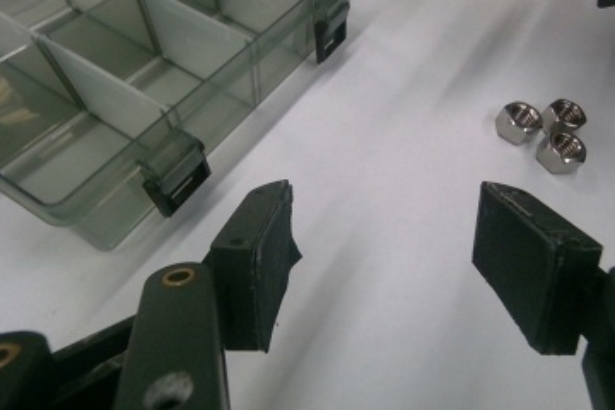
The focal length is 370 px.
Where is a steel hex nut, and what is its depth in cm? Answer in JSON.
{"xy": [518, 122], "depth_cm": 20.2}
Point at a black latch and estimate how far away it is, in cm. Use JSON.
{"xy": [330, 28], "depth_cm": 19.4}
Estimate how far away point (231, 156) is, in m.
0.178
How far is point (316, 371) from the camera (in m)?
0.138
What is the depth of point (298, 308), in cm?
14.9
